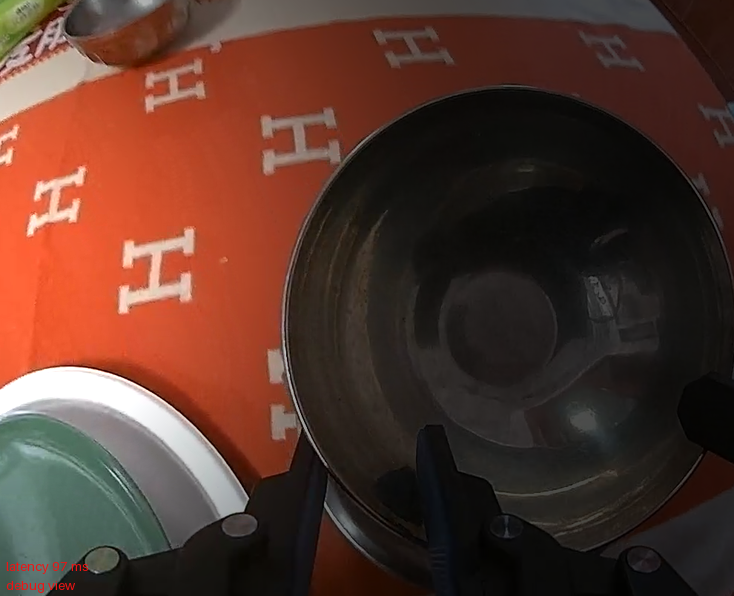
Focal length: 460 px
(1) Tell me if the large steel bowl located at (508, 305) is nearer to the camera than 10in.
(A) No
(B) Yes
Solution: B
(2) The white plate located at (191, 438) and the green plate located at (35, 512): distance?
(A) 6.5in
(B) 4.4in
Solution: B
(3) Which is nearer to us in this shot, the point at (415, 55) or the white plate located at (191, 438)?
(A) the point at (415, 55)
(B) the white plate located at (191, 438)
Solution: B
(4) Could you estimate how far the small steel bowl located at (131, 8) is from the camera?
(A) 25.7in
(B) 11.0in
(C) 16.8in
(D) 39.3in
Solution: B
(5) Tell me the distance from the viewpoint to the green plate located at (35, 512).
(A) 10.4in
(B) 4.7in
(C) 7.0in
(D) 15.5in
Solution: C
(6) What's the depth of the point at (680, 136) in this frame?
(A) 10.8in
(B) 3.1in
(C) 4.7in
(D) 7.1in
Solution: A
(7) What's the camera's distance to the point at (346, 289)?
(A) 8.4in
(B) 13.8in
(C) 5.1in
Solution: C
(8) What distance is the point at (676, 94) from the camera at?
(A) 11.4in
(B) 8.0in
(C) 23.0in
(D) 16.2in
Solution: A
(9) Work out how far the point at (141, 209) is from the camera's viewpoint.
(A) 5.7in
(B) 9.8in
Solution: B
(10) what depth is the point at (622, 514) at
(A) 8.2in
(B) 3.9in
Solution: B
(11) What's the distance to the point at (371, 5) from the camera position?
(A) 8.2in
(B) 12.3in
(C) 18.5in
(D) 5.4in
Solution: B
